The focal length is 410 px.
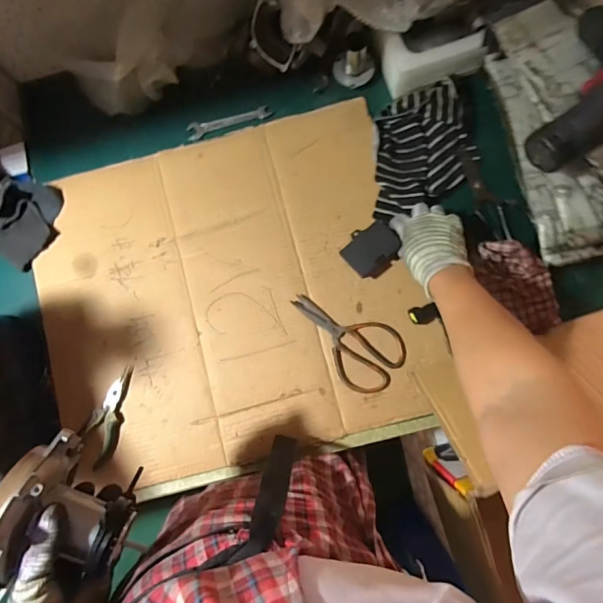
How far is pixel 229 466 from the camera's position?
62.6 centimetres

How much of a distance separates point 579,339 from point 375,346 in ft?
0.92

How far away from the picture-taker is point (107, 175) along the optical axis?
27.27 inches

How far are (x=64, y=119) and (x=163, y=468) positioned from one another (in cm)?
62.5

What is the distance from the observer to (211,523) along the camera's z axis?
0.38m

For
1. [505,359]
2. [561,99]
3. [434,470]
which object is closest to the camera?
[505,359]

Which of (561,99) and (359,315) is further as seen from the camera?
(359,315)

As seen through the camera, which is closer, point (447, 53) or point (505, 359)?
point (505, 359)

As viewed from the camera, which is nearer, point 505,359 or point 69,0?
point 505,359

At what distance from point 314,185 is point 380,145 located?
0.403ft

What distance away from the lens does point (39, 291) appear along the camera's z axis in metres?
0.67

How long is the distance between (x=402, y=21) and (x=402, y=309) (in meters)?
0.40

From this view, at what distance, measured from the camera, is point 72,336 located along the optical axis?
66.3 cm

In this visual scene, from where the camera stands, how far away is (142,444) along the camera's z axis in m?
0.63

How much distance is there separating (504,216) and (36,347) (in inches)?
30.74

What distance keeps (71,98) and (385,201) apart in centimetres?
57.9

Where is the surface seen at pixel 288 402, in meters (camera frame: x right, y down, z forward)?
(-0.021, 0.155, 0.630)

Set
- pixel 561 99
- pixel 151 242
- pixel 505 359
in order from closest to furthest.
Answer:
pixel 505 359, pixel 561 99, pixel 151 242

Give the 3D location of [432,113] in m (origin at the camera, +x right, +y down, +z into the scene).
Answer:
(0.204, -0.293, 0.640)

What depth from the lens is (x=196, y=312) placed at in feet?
2.16

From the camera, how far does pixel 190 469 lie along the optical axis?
628mm

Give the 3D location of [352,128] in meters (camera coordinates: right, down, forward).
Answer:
(0.083, -0.283, 0.674)

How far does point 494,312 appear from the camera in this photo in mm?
391
